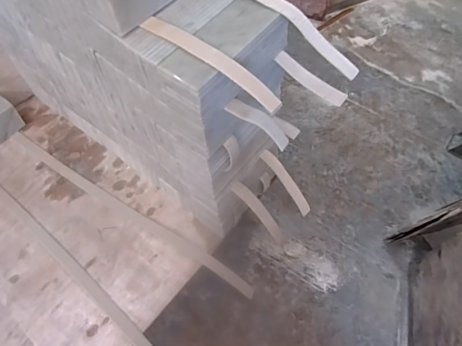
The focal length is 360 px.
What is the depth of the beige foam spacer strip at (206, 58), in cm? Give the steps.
Opposite edges: (148, 18), (280, 106)
True span ≈ 31.2 cm
Span in the image = √((280 − 148)² + (106 − 18)²) = 159 px
Depth = focal length × true span ÷ span in the image = 360 × 31.2 ÷ 159 = 70.6 cm
